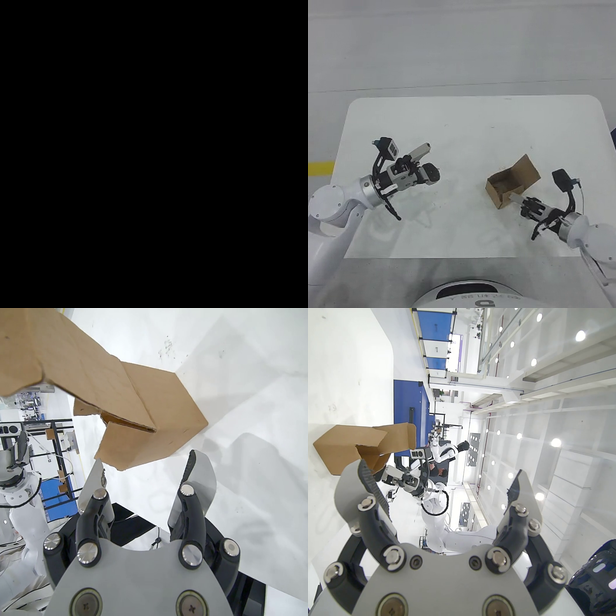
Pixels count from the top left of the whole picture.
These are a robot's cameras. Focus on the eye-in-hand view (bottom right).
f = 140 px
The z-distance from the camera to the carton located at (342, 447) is 8.9 in.
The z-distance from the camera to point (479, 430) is 318.0 in.
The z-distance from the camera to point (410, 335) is 123.9 in.
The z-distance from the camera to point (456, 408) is 297.7 in.
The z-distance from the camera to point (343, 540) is 48.5 in.
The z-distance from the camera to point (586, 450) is 163.1 in.
